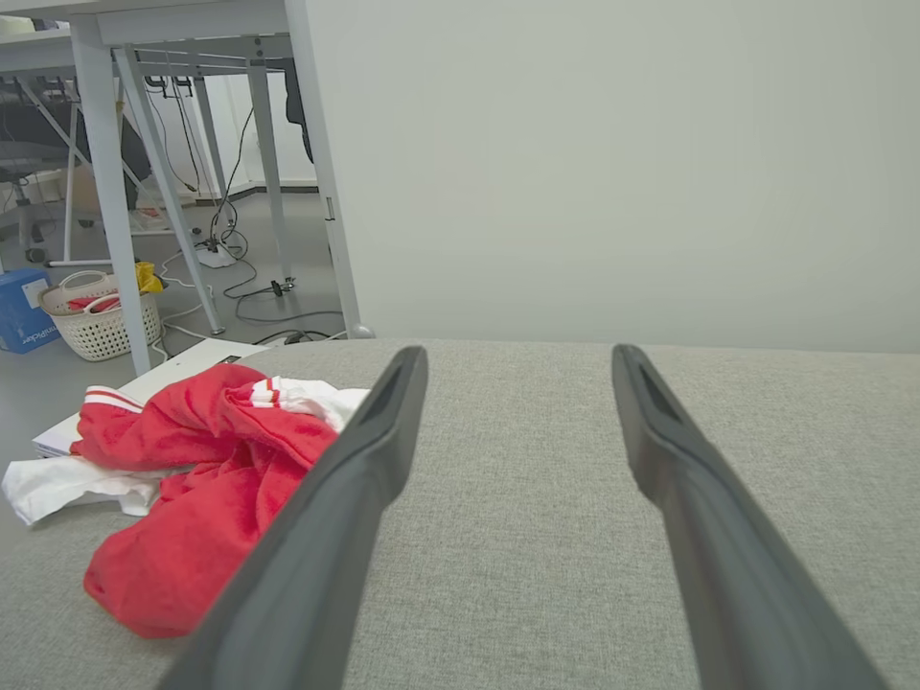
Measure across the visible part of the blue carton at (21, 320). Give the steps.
Physical size ≈ 21.4 cm
Endpoints: (6, 273), (31, 349)
Size in pixels = √((31 − 6)² + (349 − 273)²) = 80 px
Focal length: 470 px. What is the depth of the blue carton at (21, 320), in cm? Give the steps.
Depth = focal length × physical size ÷ size in pixels = 470 × 21.4 ÷ 80 = 125.7 cm
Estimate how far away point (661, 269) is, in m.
0.647
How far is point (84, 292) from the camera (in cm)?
127.9
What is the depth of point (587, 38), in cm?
53.5
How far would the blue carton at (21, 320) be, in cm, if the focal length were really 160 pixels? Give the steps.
Depth = focal length × physical size ÷ size in pixels = 160 × 21.4 ÷ 80 = 42.8 cm
